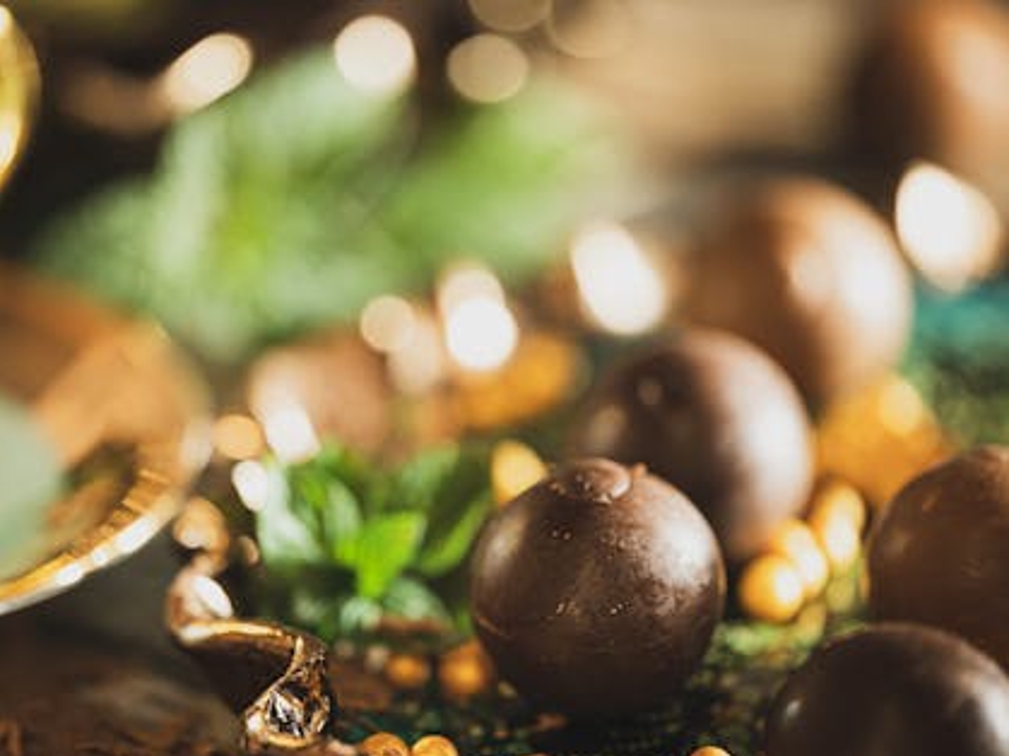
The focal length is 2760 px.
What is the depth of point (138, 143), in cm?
38.8
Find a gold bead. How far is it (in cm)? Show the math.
Location: (839, 523)
Endpoints: (836, 482), (841, 567)
Size in the image = √((841 − 836)² + (567 − 482)²) = 85 px
Real size ≈ 1.0 cm
Distance = focal length × real size / size in the image = 2760 × 1.0 / 85 = 32.5 cm
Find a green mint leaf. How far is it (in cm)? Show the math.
Location: (446, 501)
Endpoints: (441, 574), (449, 446)
Size in the image = √((449 − 441)² + (574 − 446)²) = 128 px
Real size ≈ 1.5 cm
Distance = focal length × real size / size in the image = 2760 × 1.5 / 128 = 32.3 cm
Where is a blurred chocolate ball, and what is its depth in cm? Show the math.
Location: (598, 588)
Endpoints: (543, 706), (651, 475)
Size in the image = √((651 − 543)² + (706 − 475)²) = 255 px
Real size ≈ 2.7 cm
Distance = focal length × real size / size in the image = 2760 × 2.7 / 255 = 29.2 cm
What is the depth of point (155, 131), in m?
0.386
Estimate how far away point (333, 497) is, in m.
0.321
